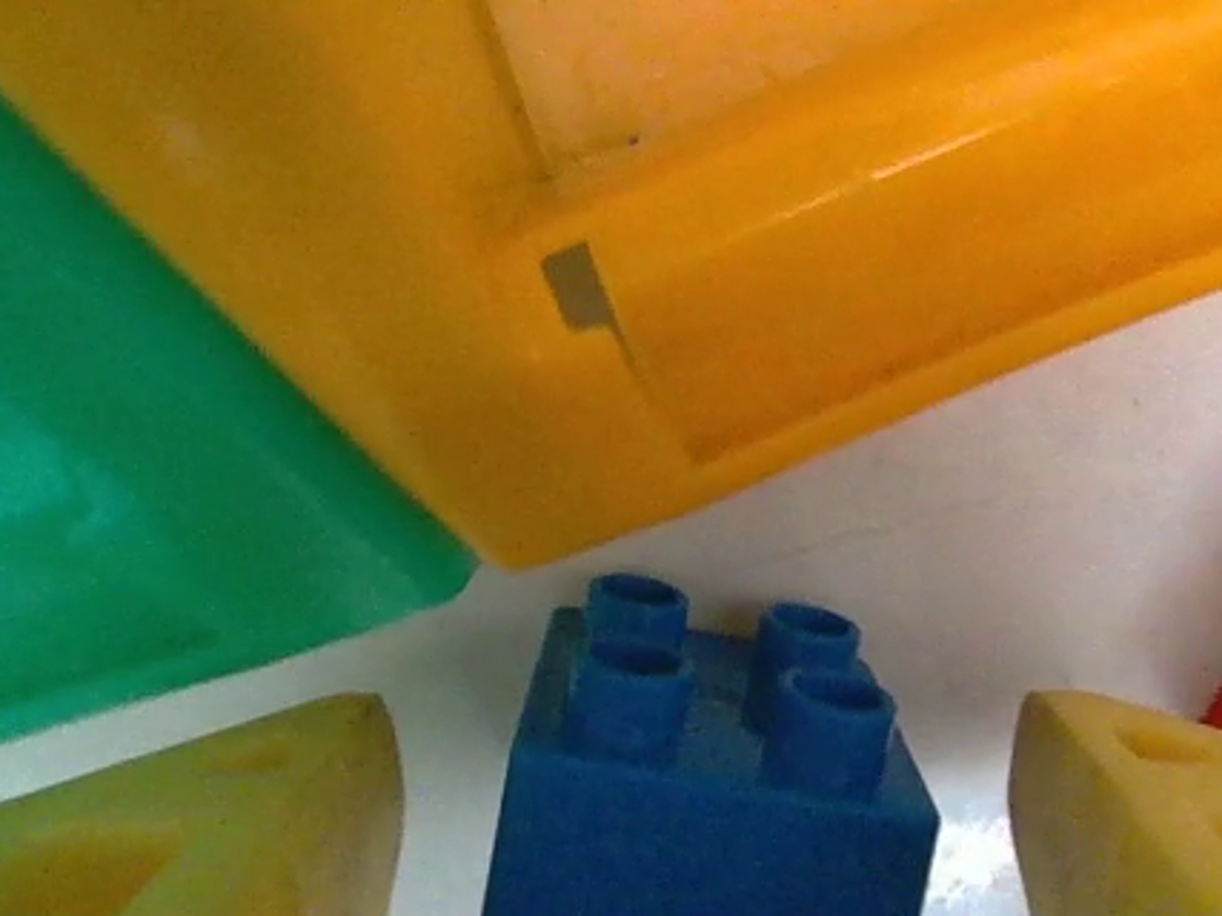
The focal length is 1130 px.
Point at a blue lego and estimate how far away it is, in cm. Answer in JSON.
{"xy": [719, 820], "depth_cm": 7.9}
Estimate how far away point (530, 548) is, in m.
0.072
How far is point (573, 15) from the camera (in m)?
0.101
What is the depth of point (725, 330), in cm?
6.7
